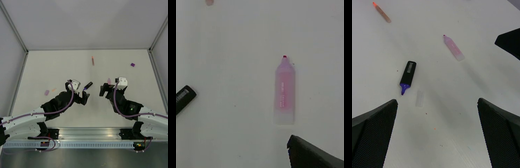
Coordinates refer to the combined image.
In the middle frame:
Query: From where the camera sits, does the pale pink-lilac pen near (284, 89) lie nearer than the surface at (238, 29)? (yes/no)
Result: yes
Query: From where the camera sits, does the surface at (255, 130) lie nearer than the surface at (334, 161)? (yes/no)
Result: no
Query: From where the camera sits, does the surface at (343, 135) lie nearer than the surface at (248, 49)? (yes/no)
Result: yes
